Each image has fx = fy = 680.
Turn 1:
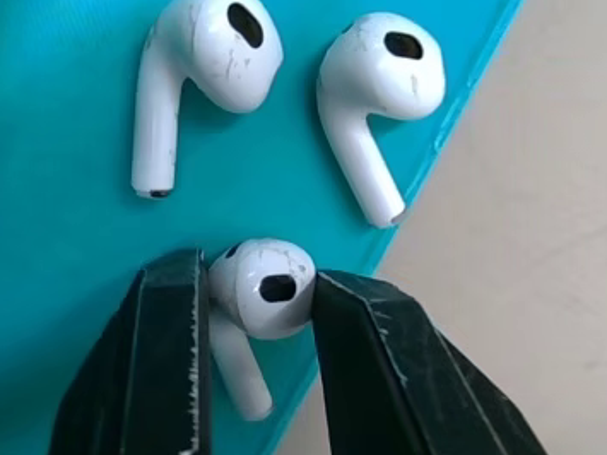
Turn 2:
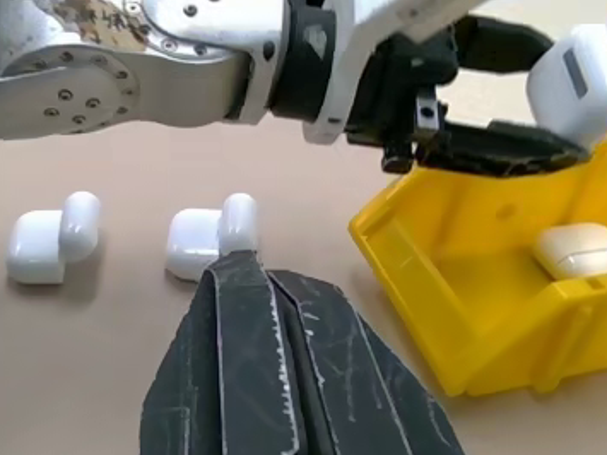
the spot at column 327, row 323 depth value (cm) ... 7.5
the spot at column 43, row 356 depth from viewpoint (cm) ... 30.8
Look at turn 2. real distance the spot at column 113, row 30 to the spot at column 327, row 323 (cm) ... 20.1
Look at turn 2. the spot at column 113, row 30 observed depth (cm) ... 24.3
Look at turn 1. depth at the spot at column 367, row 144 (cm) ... 10.1
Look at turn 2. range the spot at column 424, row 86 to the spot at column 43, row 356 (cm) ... 20.9
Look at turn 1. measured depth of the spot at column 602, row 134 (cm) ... 11.9
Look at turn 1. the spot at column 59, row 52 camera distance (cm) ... 8.9
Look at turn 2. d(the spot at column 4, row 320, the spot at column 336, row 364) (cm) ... 29.6
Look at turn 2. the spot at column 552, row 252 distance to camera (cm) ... 38.8
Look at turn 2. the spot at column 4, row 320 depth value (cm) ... 32.1
